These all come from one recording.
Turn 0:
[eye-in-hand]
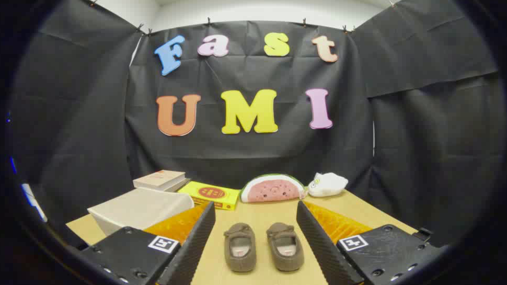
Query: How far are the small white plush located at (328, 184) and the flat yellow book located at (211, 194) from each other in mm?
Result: 538 millimetres
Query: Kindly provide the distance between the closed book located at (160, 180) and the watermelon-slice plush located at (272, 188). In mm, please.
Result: 538 millimetres
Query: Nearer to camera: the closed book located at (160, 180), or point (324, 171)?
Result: The closed book located at (160, 180)
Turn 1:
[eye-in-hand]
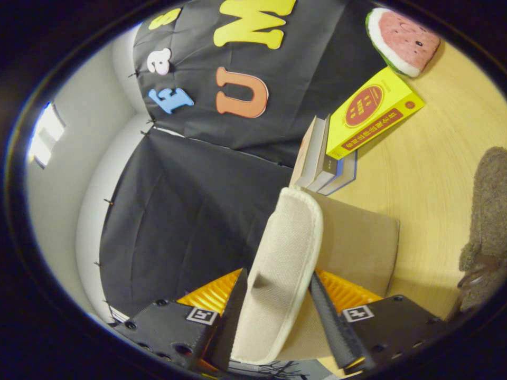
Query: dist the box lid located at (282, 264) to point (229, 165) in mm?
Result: 1141 millimetres
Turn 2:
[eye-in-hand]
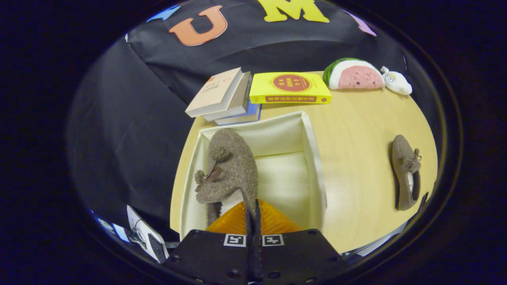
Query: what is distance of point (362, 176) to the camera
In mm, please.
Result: 205 millimetres
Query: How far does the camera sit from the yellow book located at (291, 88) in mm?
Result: 363 millimetres
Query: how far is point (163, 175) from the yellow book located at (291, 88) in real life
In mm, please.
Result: 930 millimetres
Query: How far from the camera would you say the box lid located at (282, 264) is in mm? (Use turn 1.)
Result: 113 millimetres
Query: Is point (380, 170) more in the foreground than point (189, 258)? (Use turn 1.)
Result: Yes
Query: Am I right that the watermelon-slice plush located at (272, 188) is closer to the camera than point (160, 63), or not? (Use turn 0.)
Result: Yes
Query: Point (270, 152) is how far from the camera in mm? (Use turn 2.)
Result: 270 millimetres
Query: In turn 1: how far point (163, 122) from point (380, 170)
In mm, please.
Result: 1706 millimetres
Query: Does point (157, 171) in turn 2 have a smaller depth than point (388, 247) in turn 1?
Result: No
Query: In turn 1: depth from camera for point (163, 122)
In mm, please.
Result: 1335 millimetres
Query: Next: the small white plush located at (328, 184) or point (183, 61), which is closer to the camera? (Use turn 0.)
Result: The small white plush located at (328, 184)
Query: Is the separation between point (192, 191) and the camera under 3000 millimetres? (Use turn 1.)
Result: Yes
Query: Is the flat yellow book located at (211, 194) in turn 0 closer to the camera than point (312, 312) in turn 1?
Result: No
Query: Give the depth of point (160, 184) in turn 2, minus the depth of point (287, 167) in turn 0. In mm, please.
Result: -435 millimetres
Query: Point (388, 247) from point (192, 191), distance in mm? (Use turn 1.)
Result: 1224 millimetres
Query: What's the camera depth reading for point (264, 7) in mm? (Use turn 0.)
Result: 1068 millimetres
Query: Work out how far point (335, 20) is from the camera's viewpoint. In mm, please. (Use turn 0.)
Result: 1071 millimetres
